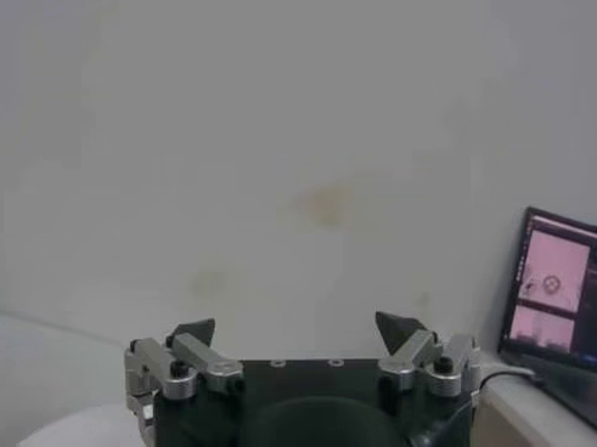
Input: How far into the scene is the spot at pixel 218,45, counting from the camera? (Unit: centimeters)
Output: 62.1 cm.
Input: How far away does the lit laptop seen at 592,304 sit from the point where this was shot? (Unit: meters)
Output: 0.685 m.
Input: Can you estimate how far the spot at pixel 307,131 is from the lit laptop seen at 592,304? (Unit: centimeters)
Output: 55.6 cm.
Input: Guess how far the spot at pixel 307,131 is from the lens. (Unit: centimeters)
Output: 64.2 cm.
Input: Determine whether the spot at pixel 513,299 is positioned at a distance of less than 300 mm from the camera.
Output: Nope.
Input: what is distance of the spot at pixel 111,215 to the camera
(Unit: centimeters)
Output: 63.4 cm.
